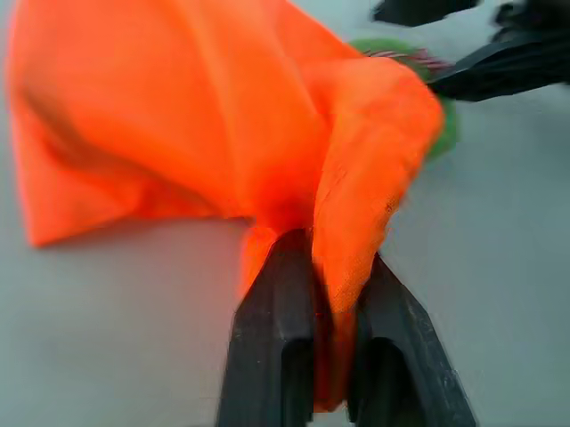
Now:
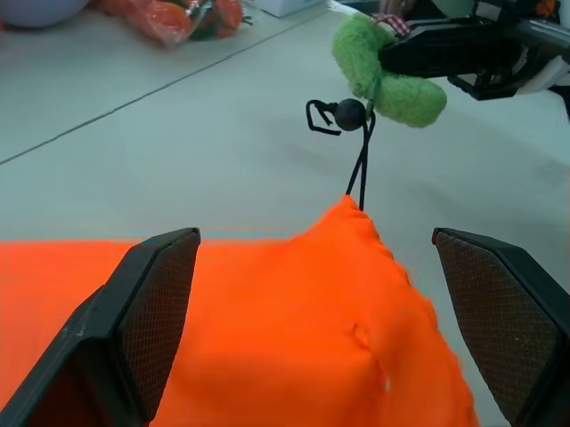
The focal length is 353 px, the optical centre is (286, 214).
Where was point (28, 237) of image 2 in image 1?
out of view
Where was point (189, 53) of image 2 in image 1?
out of view
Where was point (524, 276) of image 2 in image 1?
on the gripper
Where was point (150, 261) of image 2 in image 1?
on the gripper
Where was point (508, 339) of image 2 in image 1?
on the gripper
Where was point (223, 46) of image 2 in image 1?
out of view
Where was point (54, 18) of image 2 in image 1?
out of view
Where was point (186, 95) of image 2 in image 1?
out of view
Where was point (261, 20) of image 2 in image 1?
out of view
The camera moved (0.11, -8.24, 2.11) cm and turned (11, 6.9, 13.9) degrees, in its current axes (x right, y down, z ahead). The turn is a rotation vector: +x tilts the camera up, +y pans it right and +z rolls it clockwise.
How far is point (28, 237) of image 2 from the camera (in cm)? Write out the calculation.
Match in image 1: out of view, so can't triangulate
Depth by eye ≈ 17.6 cm
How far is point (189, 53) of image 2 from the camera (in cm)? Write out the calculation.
Match in image 1: out of view, so can't triangulate
Depth by eye ≈ 36.5 cm
